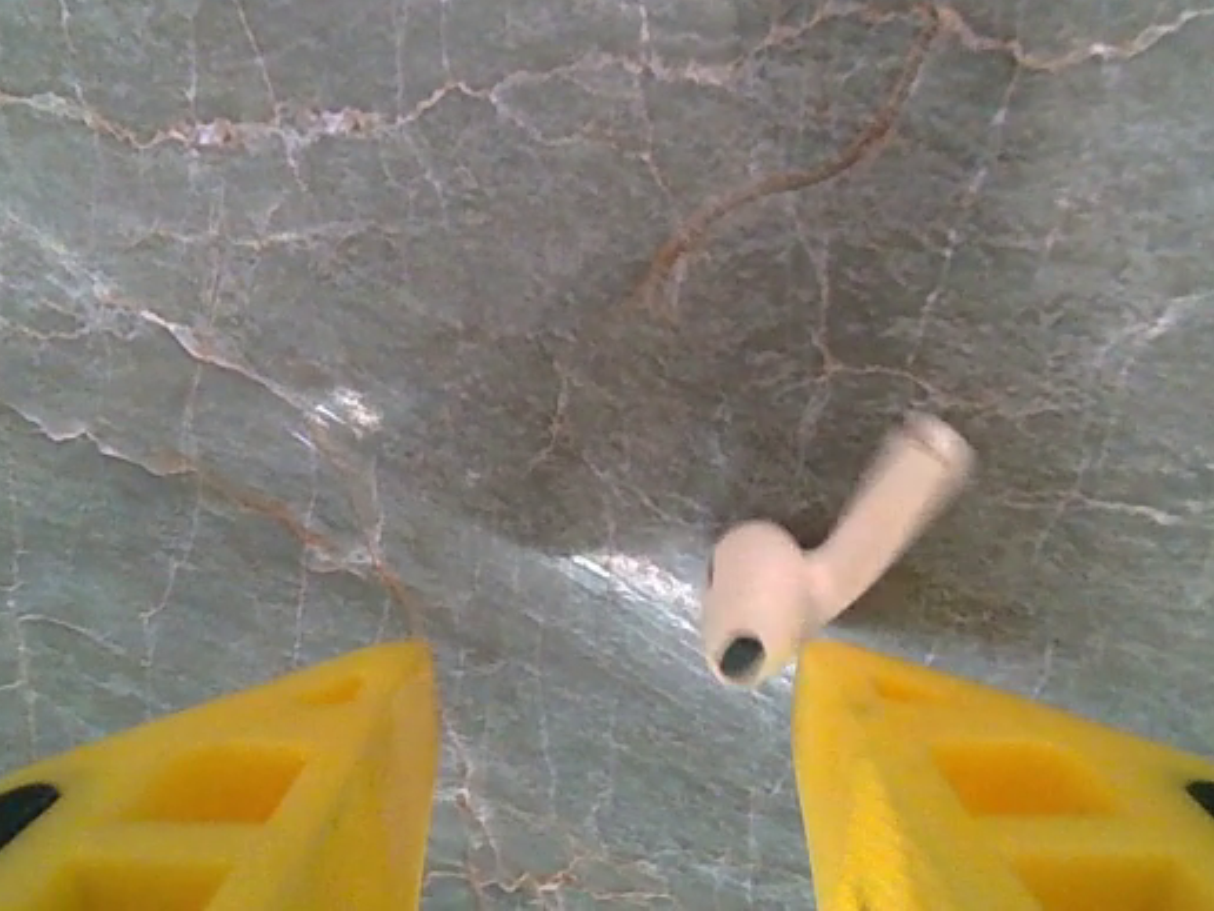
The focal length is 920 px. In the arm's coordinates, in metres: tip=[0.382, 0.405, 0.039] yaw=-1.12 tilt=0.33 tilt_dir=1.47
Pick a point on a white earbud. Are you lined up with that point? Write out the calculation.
White earbud: pixel (772, 592)
Spot straight below the gripper: (649, 608)
Gap right in the image ≈ 0.014 m
Gap up in the image ≈ 0.008 m
Image right, in the arm's axes = (cos(yaw), sin(yaw)) = (cos(-1.12), sin(-1.12)) = (0.436, -0.900)
Image up, in the arm's axes = (-sin(yaw), cos(yaw)) = (0.900, 0.436)
Move = gap right × image right + gap up × image up = 0.014 × (0.436, -0.900) + 0.008 × (0.900, 0.436) = (0.013, -0.009) m
New position = tip + move = (0.382, 0.405) + (0.013, -0.009) = (0.395, 0.396) m
Length of the move = √(0.013² + (-0.009)²) = 0.016 m
Lined up (within 0.02 m)? 0.016 < 0.02, so yes
